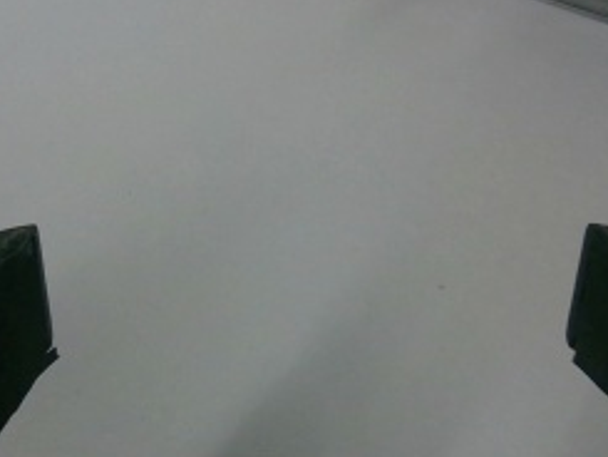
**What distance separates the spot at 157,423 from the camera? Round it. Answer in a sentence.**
It's roughly 0.16 meters from the lens.

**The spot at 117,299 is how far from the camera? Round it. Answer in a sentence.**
I'd say 0.18 meters.

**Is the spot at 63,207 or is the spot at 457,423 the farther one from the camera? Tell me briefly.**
The spot at 63,207.

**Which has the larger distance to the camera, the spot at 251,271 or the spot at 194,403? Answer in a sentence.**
The more distant is the spot at 251,271.

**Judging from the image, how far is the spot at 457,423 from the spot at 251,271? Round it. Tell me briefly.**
About 0.08 meters.

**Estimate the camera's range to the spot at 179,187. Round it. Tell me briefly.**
0.21 meters or so.

